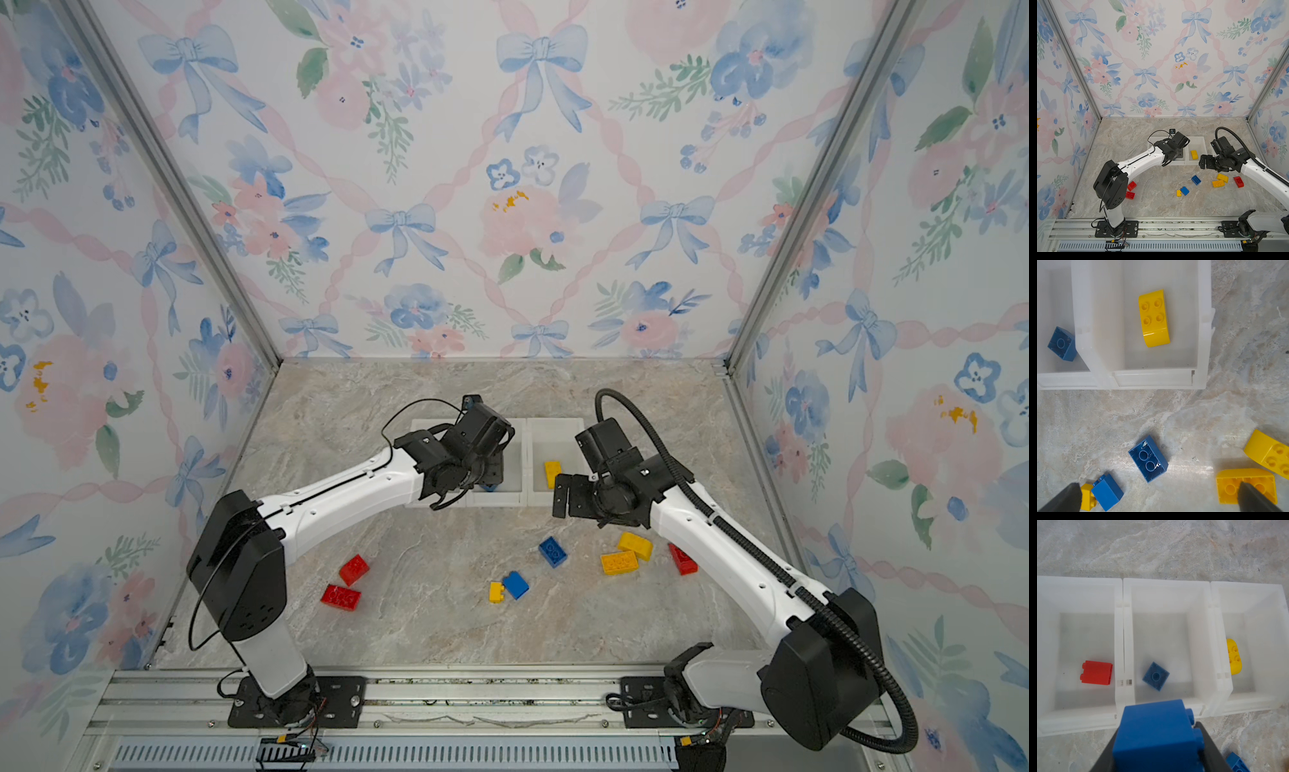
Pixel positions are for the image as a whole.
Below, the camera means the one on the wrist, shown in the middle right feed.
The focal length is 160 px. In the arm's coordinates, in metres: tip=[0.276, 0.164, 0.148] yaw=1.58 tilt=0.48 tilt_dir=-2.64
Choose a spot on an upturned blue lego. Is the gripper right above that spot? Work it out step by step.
Upturned blue lego: pixel (1148, 458)
Spot straight below the gripper: (1182, 433)
Offset right in the image ≈ -0.043 m
Offset up in the image ≈ -0.030 m
Image right, in the arm's axes = (cos(yaw), sin(yaw)) = (cos(1.58), sin(1.58)) = (-0.009, 1.000)
Image up, in the arm's axes = (-sin(yaw), cos(yaw)) = (-1.000, -0.009)
Move = offset right × image right + offset up × image up = -0.043 × (-0.009, 1.000) + (-0.030) × (-1.000, -0.009) = (0.030, -0.043) m
Goal = tip + move = (0.276, 0.164) + (0.030, -0.043) = (0.306, 0.121) m
Length of the move = √(0.030² + (-0.043)²) = 0.052 m
Lined up (within 0.02 m)? 0.052 ≥ 0.02, so no
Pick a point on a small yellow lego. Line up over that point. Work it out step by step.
Small yellow lego: pixel (1087, 497)
Spot straight below the gripper: (1182, 433)
Offset right in the image ≈ -0.143 m
Offset up in the image ≈ -0.097 m
Image right, in the arm's axes = (cos(yaw), sin(yaw)) = (cos(1.58), sin(1.58)) = (-0.009, 1.000)
Image up, in the arm's axes = (-sin(yaw), cos(yaw)) = (-1.000, -0.009)
Move = offset right × image right + offset up × image up = -0.143 × (-0.009, 1.000) + (-0.097) × (-1.000, -0.009) = (0.098, -0.142) m
Goal = tip + move = (0.276, 0.164) + (0.098, -0.142) = (0.374, 0.022) m
Length of the move = √(0.098² + (-0.142)²) = 0.173 m
Lined up before moving (within 0.02 m)? 0.173 ≥ 0.02, so no
